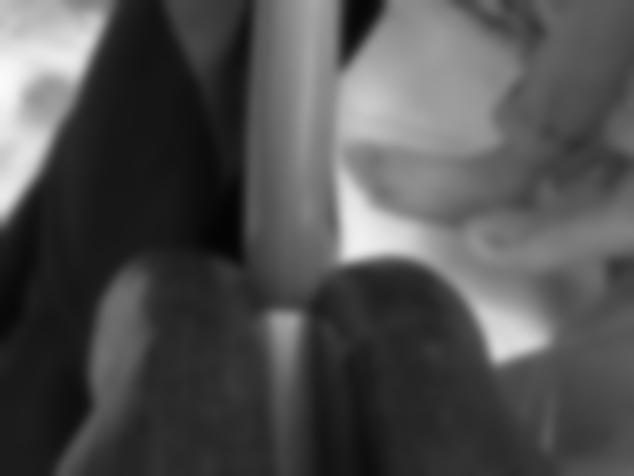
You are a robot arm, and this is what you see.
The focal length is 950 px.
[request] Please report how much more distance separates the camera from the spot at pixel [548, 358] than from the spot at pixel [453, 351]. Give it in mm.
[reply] My estimate is 317 mm.
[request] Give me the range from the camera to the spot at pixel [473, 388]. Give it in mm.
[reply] Estimated at 69 mm.
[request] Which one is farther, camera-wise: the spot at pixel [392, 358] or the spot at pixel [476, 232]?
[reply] The spot at pixel [476, 232] is deeper.
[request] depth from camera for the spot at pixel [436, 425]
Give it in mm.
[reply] I'd say 65 mm.
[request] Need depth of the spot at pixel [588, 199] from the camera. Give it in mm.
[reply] Roughly 1157 mm from the viewpoint.
